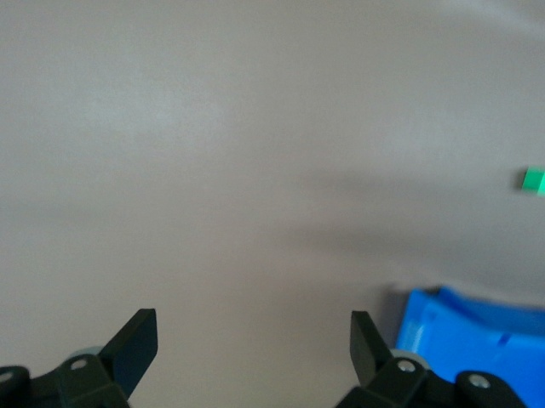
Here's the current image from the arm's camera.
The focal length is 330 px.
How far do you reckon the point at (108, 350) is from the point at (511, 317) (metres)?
~0.595 m
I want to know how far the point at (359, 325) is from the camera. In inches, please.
~5.3 in
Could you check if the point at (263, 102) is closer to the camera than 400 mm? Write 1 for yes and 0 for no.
0
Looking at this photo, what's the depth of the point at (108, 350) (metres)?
~0.116 m
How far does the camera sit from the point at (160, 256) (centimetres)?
~54.5 cm
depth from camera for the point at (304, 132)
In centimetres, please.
~52.2 cm
